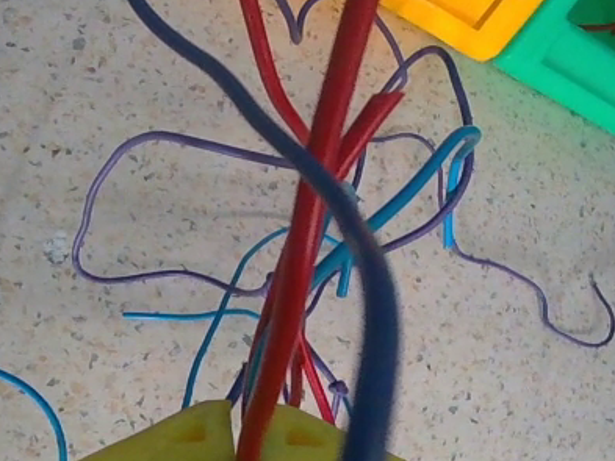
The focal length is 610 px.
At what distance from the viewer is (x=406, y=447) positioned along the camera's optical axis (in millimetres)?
242

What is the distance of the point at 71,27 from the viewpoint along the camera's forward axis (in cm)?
19.8

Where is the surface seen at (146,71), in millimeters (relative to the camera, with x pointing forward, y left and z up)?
(210, 57, 57)

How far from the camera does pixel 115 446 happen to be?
75 mm

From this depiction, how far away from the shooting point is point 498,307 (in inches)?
11.00

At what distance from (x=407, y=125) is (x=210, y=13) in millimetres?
97

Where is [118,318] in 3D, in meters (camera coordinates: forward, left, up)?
(0.192, 0.061, -0.028)

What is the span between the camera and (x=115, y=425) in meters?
0.19

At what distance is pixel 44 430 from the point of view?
175mm

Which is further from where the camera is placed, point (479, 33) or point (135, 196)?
point (479, 33)

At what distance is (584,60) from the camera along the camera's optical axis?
26.8cm

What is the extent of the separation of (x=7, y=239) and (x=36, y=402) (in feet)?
0.16

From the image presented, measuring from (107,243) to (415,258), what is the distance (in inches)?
5.04

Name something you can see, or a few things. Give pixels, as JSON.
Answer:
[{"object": "red wire", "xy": [318, 205]}, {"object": "dark blue wire", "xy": [370, 363]}, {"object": "cables", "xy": [424, 180]}]

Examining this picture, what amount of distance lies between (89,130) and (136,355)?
0.08m

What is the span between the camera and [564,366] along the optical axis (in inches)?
11.59

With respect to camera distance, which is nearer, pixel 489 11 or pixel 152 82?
pixel 152 82

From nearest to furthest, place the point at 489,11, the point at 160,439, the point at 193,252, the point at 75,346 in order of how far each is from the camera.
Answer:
the point at 160,439, the point at 75,346, the point at 193,252, the point at 489,11
